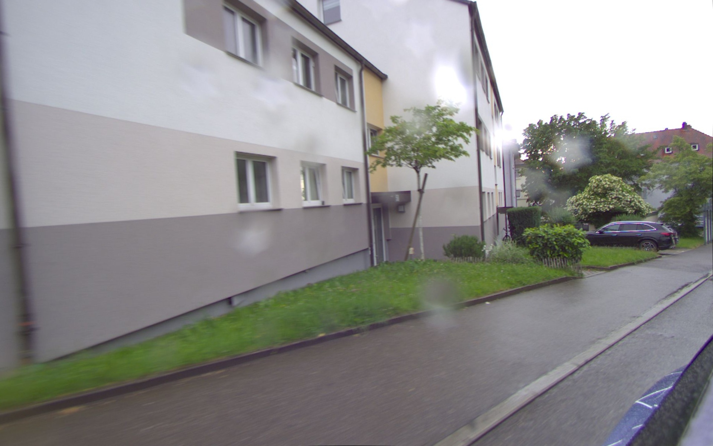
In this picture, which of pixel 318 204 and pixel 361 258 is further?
pixel 361 258

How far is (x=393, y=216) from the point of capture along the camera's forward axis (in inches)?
553

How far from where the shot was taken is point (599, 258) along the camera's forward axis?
39.4 ft

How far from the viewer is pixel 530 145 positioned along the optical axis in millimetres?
42015

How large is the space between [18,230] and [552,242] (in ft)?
35.3

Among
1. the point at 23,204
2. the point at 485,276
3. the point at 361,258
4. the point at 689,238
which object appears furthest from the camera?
the point at 689,238

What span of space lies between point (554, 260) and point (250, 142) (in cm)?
838

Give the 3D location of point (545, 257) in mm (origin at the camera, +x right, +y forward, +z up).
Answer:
(5805, 11059, -1099)

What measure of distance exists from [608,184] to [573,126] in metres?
14.6

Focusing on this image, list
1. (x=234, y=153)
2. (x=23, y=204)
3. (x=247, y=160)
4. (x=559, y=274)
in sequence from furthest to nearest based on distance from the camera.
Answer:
(x=559, y=274) → (x=247, y=160) → (x=234, y=153) → (x=23, y=204)

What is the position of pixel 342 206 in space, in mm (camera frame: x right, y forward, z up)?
(-270, 10387, 342)

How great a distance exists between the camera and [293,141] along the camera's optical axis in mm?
8325

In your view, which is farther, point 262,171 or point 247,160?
point 262,171

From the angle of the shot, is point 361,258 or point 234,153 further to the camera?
point 361,258

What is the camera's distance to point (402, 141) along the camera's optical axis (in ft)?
30.2

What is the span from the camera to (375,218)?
1425 centimetres

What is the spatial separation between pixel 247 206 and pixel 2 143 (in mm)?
3805

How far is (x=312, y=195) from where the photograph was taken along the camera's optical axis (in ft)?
31.5

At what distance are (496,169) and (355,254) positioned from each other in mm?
13964

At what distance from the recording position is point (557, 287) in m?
8.07

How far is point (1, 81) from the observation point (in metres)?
3.63

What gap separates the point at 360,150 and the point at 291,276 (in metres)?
4.98

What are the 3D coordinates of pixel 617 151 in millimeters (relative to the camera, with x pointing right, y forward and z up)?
(35324, 49085, 8560)
